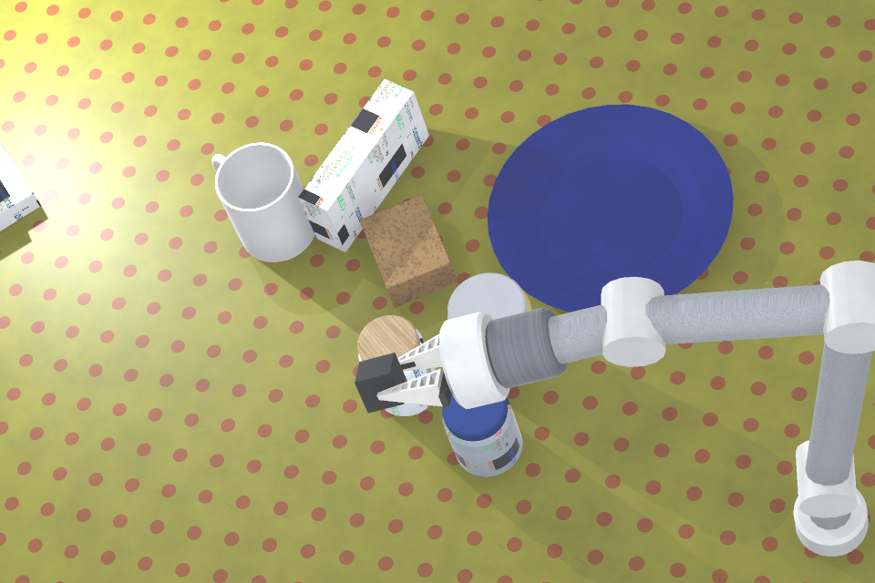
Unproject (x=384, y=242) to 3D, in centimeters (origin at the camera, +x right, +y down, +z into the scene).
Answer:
(-5.7, -5.3, 258.9)

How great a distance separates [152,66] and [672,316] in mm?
995

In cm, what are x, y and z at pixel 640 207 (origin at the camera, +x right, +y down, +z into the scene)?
(21.9, -9.1, 259.6)

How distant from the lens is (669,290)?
252.1cm

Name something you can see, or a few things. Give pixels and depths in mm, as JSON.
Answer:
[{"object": "box", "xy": [408, 250], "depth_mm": 2578}, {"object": "plate", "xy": [609, 205], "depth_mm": 2604}]

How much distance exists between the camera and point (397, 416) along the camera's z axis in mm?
2529

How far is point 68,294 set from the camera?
2685mm

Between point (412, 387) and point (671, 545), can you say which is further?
point (671, 545)

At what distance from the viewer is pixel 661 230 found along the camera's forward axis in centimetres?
257.6

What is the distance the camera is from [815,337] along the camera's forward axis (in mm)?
2482

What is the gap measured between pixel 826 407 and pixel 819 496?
0.512 ft

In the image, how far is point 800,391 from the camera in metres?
2.455

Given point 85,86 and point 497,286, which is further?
point 85,86

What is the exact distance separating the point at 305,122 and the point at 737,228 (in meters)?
0.518

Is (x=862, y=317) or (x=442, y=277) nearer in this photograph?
(x=862, y=317)

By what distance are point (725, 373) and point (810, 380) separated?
87 millimetres

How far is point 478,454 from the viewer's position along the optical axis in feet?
7.946

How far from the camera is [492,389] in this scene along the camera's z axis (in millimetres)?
2074
